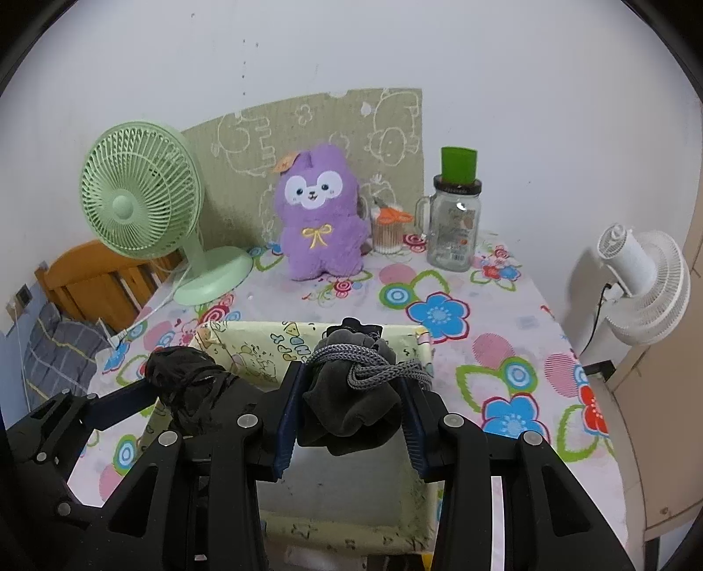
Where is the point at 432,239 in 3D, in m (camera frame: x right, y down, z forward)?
(0.125, -0.092, 0.389)

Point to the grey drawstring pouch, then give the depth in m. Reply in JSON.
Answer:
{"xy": [352, 395], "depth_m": 0.098}

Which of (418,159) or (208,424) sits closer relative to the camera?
(208,424)

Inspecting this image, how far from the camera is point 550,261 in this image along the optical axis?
0.522 meters

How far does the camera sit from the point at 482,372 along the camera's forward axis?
10.23 inches

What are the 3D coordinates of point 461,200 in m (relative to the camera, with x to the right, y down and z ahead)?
(0.153, -0.137, 0.329)

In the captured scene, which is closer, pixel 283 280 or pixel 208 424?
pixel 208 424

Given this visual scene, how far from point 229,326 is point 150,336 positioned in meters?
0.270

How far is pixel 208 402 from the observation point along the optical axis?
116 mm

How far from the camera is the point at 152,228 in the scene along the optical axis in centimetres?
28.2

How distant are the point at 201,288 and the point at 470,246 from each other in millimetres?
436

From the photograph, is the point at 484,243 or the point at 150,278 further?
the point at 150,278

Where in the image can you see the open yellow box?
(422, 352)

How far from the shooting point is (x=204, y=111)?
1.170ft

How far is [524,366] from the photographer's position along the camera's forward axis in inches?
10.01

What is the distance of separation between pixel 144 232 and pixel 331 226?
0.273 meters

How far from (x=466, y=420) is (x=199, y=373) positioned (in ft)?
0.433

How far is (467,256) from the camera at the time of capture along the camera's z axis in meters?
0.373

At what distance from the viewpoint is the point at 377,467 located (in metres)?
0.197
